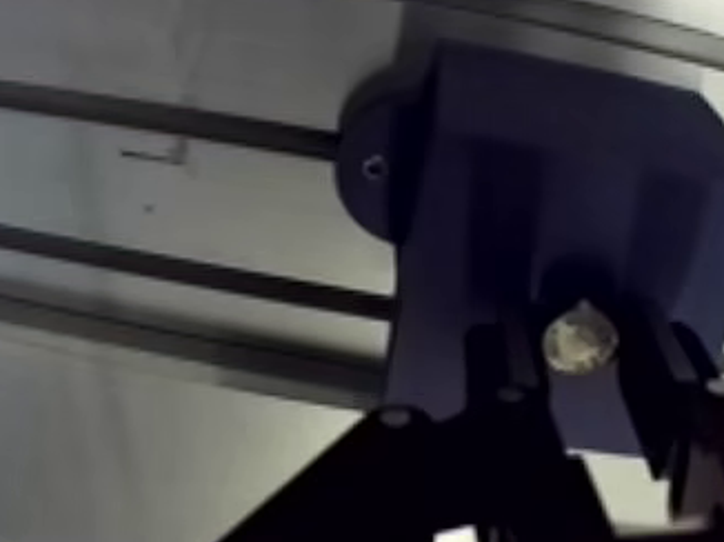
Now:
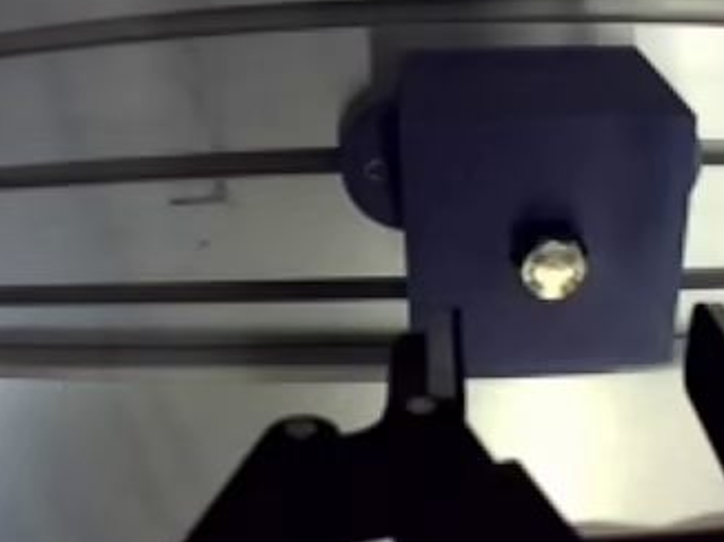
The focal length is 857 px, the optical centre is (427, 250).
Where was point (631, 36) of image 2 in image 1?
[698, 81]
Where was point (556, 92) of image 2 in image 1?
[615, 125]
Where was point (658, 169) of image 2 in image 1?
[721, 246]
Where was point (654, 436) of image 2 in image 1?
hidden
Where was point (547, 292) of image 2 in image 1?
[560, 360]
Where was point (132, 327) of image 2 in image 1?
[51, 285]
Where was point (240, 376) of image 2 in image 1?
[163, 366]
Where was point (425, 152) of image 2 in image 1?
[455, 165]
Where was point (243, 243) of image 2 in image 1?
[196, 217]
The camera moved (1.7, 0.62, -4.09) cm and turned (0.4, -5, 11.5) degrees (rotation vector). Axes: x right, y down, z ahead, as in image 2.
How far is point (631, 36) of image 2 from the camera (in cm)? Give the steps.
Match in image 1: (698, 81)
Lens distortion: too large to triangulate
Estimated depth ≈ 26.3 cm
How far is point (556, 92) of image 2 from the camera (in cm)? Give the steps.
Match in image 1: (615, 125)
Lens distortion: small
With the camera's turn undone = (615, 125) rotated by (-0.4, 5, -11.5) degrees = (665, 85)
Disparity in x = 665 - 556 = 109 px
Pixels from centre = 665 - 427 = 238 px
Depth = (focal length * move right - pixels from centre * move ahead) / disparity = (857 * 1.7 - 238 * (-4.09)) / 109 = (1456.9 - (-973.42)) / 109 = 2430.32 / 109 = 22.3 cm
